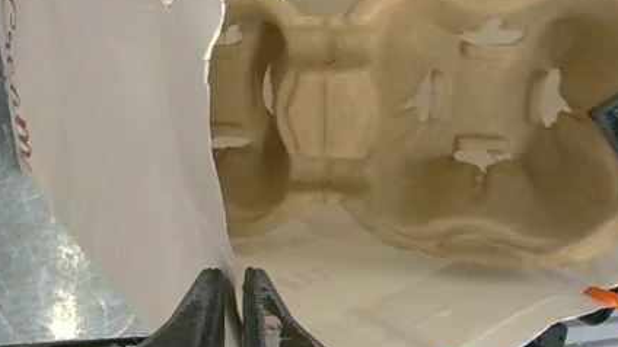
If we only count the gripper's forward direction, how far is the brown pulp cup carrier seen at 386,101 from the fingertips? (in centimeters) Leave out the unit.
9.0
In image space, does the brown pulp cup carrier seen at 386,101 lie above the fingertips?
yes
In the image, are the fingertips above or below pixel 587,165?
below
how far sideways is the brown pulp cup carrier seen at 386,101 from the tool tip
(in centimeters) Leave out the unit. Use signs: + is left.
-5.5
